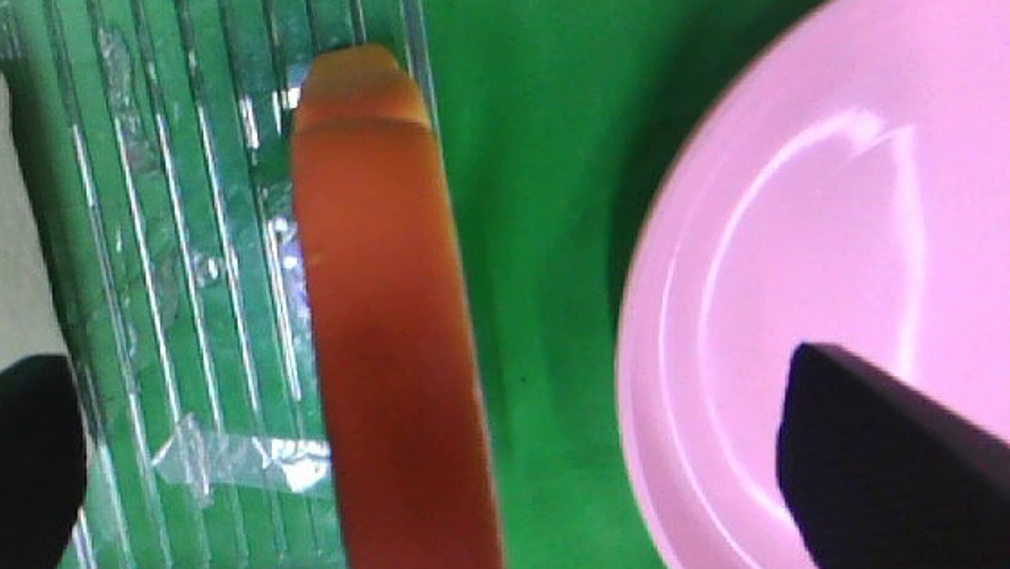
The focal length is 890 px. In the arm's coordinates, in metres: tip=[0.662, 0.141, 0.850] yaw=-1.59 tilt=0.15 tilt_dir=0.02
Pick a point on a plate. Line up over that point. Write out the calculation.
Plate: at (832, 207)
Where the gripper would land: (429, 411)
Gap right in the image ~ 0.103 m
Gap up in the image ~ 0.004 m
Image right, in the arm's axes = (cos(yaw), sin(yaw)) = (cos(-1.59), sin(-1.59)) = (-0.019, -1.000)
Image up, in the arm's axes = (-sin(yaw), cos(yaw)) = (1.000, -0.019)
Move = gap right * image right + gap up * image up = 0.103 * (-0.019, -1.000) + 0.004 * (1.000, -0.019) = (0.002, -0.103) m
Goal = tip + move = (0.662, 0.141) + (0.002, -0.103) = (0.664, 0.038) m
Length of the move = sqrt(0.002**2 + (-0.103)**2) = 0.103 m
Lined up before the move (within 0.02 m)? 0.103 >= 0.02, so no
